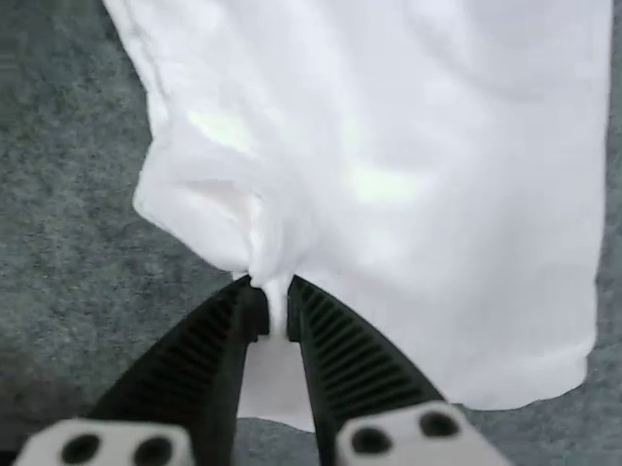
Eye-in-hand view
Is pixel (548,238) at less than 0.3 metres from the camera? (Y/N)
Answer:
Y
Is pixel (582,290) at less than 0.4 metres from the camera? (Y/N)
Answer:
Y
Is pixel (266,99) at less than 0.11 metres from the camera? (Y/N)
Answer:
N
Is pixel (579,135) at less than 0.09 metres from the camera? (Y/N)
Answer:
N
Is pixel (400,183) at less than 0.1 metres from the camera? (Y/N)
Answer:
N
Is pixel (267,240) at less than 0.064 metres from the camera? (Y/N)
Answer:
N
